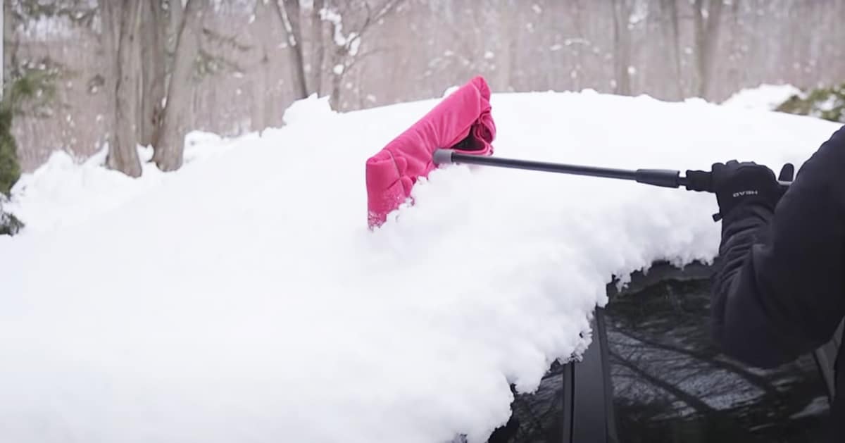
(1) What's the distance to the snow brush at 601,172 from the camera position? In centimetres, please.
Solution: 239.0
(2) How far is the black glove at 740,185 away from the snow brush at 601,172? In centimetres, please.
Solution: 28.1
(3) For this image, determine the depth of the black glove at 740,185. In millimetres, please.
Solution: 2267
